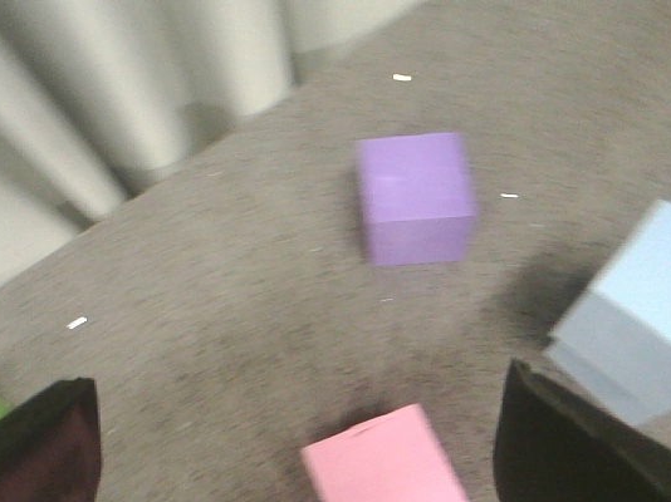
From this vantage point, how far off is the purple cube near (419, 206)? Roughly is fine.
35 centimeters.

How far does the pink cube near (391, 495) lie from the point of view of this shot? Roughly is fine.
29 centimeters.

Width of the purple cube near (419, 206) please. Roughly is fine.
6 centimeters.

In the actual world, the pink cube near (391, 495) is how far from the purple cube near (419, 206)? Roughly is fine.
16 centimeters.

